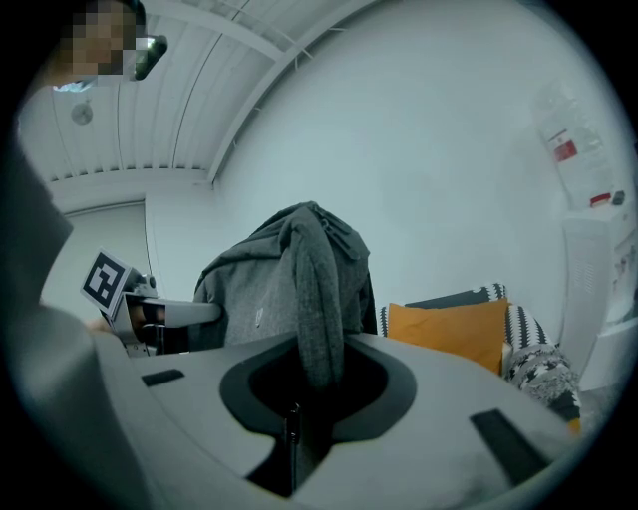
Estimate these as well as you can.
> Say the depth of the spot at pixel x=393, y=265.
765 mm.
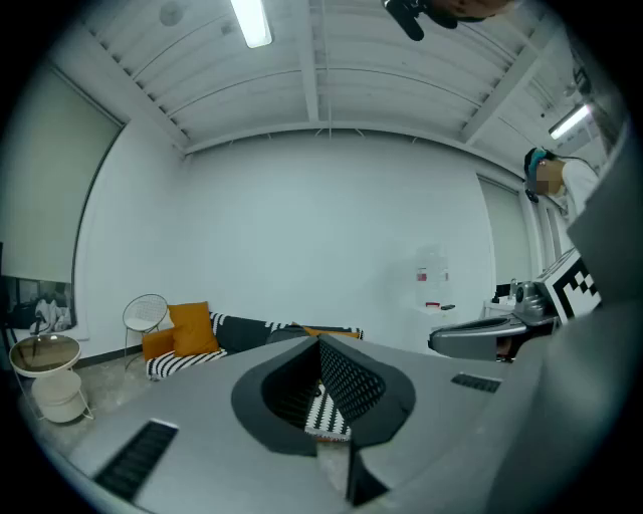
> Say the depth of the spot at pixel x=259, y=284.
1315 mm.
